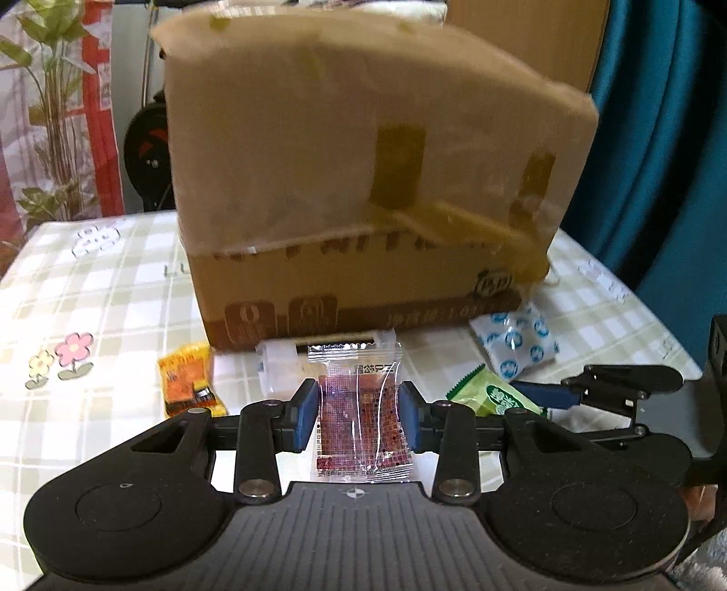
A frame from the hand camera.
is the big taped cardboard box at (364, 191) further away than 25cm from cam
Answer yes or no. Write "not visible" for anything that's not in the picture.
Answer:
no
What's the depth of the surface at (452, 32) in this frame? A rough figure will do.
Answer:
13cm
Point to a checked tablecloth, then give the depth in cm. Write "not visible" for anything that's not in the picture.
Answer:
(100, 291), 27cm
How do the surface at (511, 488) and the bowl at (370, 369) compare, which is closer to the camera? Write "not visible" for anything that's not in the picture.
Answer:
not visible
